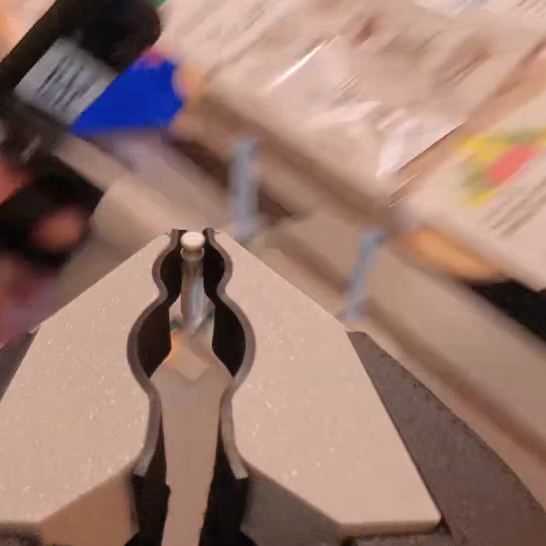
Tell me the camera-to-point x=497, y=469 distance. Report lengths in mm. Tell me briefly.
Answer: Looks like 75 millimetres.
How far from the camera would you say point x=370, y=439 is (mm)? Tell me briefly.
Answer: Close to 77 millimetres.
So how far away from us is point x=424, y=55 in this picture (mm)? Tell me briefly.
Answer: Roughly 373 millimetres.
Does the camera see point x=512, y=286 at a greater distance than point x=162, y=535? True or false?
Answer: True.
